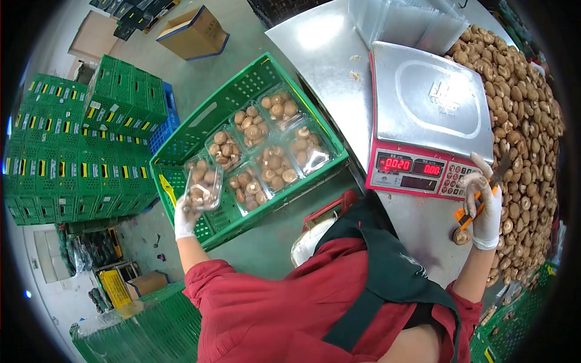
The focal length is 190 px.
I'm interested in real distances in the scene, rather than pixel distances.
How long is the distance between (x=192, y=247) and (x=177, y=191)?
0.363 m

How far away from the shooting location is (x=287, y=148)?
24.15 inches

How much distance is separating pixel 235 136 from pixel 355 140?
1.451 ft

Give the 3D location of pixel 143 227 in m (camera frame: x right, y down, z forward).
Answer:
(-1.883, 0.645, 1.830)

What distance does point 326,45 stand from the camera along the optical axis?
1.334 feet

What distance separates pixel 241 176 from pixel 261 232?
791 mm

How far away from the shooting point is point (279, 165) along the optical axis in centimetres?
60.5

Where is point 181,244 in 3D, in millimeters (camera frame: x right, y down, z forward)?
(-284, 178, 419)

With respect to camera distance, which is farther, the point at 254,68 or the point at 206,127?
the point at 206,127

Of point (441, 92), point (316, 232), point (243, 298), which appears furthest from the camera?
point (316, 232)

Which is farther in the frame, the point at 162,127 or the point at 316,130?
the point at 162,127

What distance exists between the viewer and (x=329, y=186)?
122.9 centimetres

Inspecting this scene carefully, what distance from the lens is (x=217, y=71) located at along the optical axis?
1.512m

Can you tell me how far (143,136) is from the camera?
1.475m

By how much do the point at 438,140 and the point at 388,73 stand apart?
0.505 ft

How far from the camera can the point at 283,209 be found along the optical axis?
1.318 metres

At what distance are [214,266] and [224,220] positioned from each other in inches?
16.41

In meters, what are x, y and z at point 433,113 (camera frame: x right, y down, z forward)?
(0.264, -0.116, 0.244)

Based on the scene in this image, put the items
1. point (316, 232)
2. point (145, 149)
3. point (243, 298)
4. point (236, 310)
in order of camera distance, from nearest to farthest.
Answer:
1. point (236, 310)
2. point (243, 298)
3. point (316, 232)
4. point (145, 149)

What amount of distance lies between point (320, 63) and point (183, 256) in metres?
0.606

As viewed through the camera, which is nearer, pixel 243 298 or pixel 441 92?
pixel 243 298

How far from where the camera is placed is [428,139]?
9.78 inches

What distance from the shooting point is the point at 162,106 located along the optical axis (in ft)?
4.912
